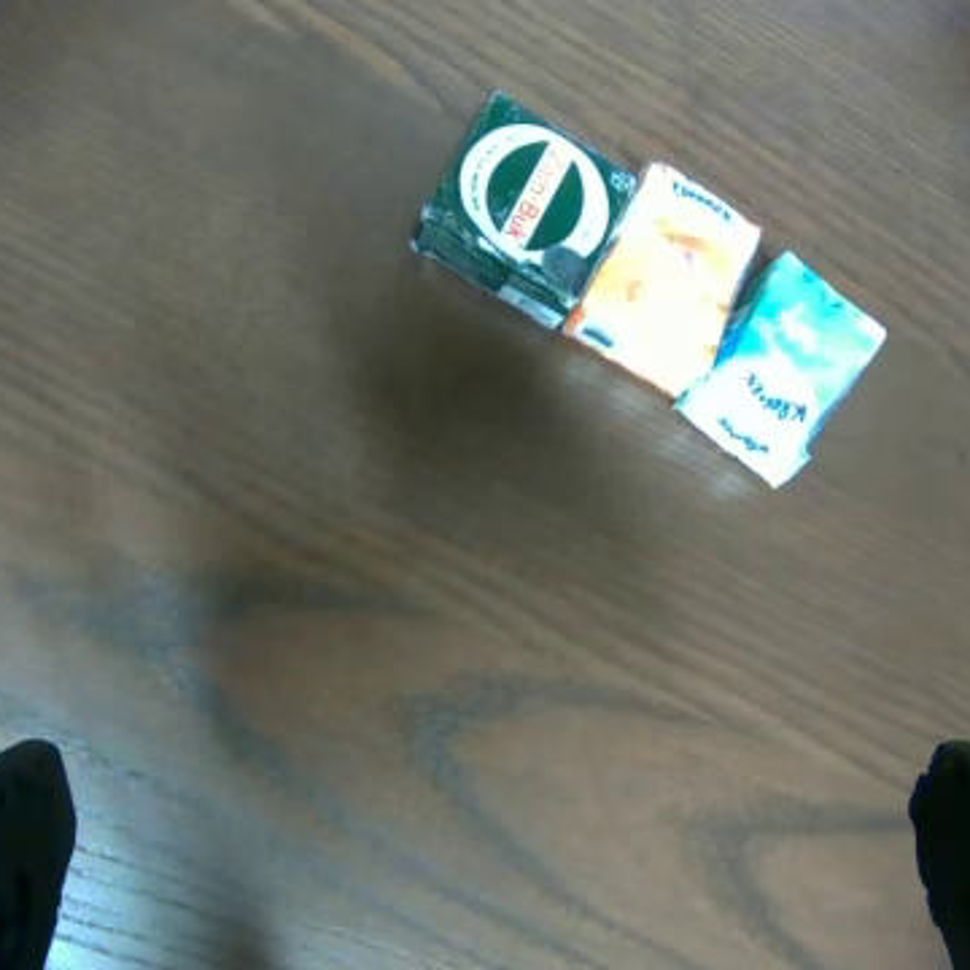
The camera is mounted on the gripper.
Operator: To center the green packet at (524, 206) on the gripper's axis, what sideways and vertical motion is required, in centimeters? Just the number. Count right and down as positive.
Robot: 1.4, -2.6
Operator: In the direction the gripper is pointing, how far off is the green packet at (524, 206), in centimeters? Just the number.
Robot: 24.8
